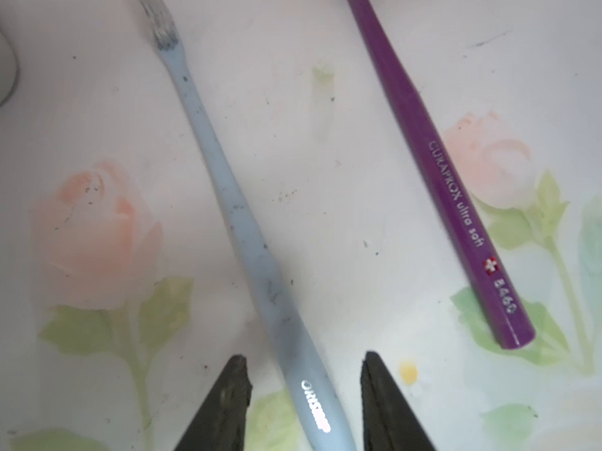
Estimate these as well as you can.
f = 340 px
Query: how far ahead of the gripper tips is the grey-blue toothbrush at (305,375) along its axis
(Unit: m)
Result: Around 0.023 meters
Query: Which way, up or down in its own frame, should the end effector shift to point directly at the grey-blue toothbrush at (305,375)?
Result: Down
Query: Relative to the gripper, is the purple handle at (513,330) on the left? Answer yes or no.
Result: No
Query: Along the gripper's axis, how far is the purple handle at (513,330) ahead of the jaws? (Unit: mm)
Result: Around 31 millimeters
